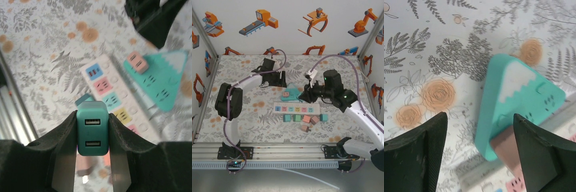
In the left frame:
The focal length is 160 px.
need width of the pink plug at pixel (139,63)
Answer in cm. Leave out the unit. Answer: 2.8
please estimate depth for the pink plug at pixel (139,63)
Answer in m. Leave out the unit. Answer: 0.315
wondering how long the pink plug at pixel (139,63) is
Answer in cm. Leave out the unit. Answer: 4.6
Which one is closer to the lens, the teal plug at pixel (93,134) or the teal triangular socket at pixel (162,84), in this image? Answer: teal plug
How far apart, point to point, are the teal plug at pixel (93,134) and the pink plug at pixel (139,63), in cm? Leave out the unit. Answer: 23.2
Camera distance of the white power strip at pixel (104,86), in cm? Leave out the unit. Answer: 37.0
